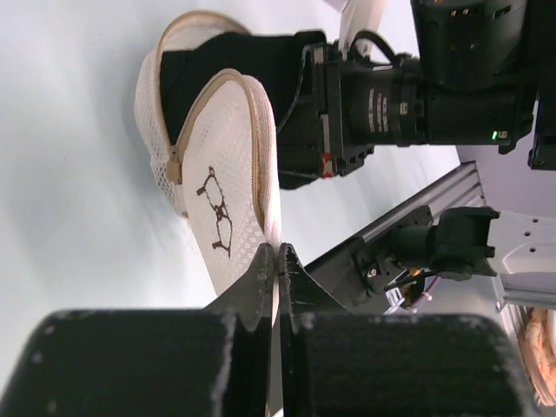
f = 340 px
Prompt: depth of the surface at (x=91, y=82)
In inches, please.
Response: The surface at (x=91, y=82) sits about 12.0 inches away.

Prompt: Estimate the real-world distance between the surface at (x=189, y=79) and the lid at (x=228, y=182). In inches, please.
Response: Close to 6.4 inches.

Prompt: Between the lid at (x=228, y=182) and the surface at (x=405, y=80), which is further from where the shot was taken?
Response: I think the surface at (x=405, y=80).

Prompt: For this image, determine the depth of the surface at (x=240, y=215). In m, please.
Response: Approximately 0.160 meters.

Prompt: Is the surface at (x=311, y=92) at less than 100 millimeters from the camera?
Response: No

